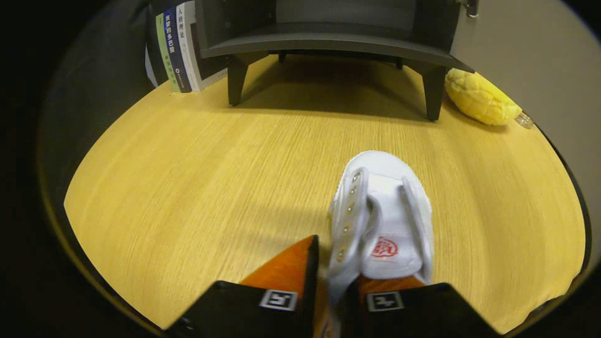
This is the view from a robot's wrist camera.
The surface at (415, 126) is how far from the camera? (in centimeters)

22.6 cm.

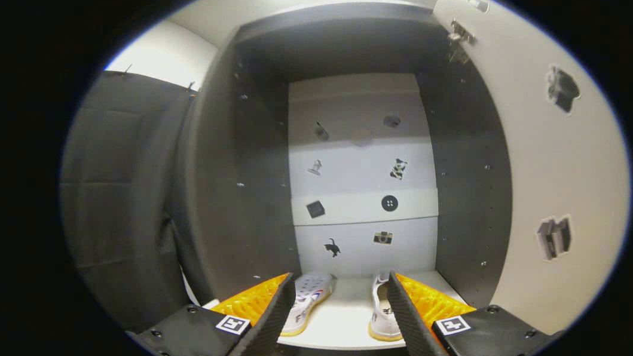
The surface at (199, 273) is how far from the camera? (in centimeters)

60.8 cm.

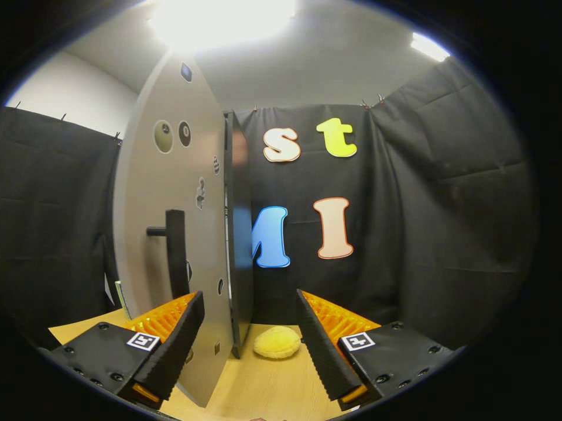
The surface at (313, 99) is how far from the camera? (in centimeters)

142.4 cm.

